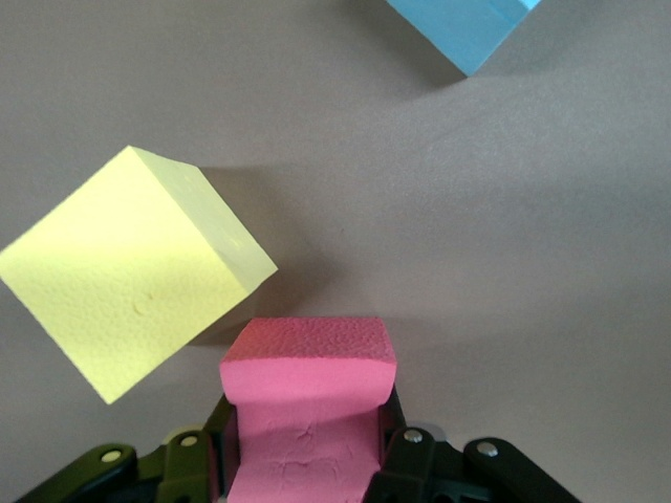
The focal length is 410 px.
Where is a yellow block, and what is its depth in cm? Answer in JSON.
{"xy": [143, 257], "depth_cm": 12.6}
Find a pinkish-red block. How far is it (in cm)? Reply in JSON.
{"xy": [308, 381], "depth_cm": 13.1}
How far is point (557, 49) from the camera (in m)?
0.180
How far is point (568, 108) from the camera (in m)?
0.182
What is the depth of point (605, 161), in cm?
18.4
